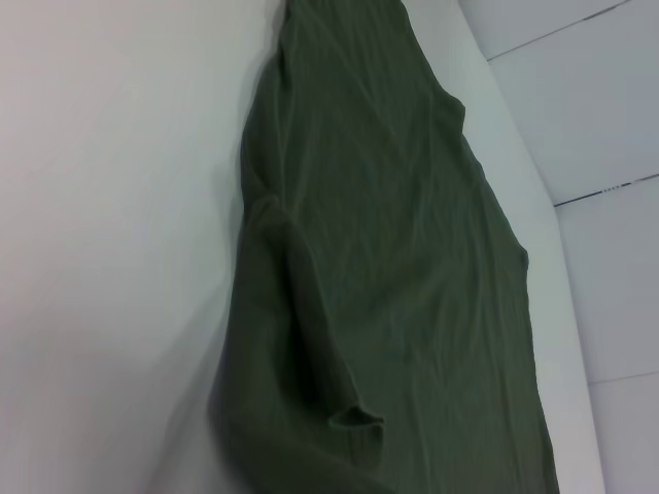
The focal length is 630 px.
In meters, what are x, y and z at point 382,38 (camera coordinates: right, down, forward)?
(0.051, -0.180, 0.534)

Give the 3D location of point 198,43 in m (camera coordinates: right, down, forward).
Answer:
(-0.058, -0.097, 0.295)

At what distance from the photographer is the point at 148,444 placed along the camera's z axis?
0.203m

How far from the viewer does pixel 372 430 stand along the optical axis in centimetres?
31.0

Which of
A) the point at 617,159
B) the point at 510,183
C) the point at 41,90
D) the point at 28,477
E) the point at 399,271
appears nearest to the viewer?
the point at 28,477

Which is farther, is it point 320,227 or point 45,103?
point 320,227

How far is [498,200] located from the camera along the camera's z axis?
77.8 centimetres

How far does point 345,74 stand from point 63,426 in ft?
1.071

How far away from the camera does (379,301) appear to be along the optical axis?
15.11 inches

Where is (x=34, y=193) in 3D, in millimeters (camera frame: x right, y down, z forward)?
(-87, -17, 192)

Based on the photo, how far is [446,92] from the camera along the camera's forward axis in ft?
2.133

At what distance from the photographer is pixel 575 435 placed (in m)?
0.793

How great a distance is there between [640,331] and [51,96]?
99.0 centimetres

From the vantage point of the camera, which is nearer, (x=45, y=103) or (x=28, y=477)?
(x=28, y=477)

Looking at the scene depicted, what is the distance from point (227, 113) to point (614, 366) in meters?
0.878

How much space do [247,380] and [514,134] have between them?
872 mm

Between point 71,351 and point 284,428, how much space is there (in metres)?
0.104

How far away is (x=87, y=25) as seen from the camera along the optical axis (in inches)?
9.15

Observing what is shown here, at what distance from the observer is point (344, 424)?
0.272 m

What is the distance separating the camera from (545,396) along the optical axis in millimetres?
710

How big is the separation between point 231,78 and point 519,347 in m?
0.468

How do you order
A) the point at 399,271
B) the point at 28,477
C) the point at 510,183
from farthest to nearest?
the point at 510,183 → the point at 399,271 → the point at 28,477
